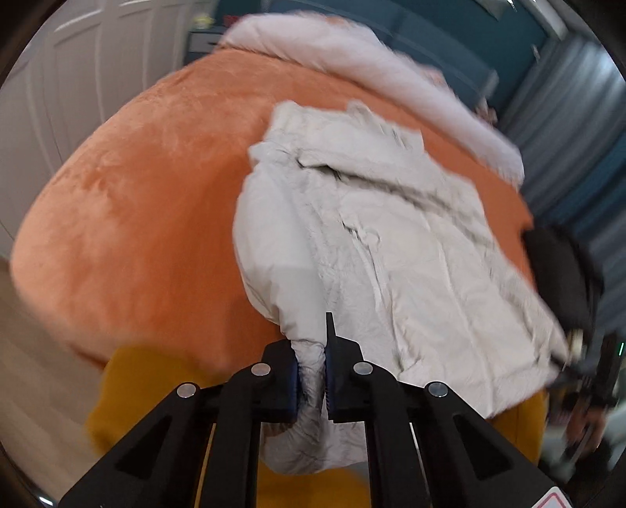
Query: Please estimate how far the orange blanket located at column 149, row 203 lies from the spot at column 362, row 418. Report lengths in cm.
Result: 32.2 cm
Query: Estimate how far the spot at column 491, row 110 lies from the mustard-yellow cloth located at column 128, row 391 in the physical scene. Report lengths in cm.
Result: 263.8 cm
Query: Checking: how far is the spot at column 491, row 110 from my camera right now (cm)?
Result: 142.1 cm
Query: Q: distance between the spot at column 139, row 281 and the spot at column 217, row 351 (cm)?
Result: 11.4 cm
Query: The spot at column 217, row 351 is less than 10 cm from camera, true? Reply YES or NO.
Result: NO
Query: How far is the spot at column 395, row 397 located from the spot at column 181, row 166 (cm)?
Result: 37.2 cm
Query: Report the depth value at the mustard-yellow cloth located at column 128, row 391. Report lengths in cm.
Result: 15.2 cm
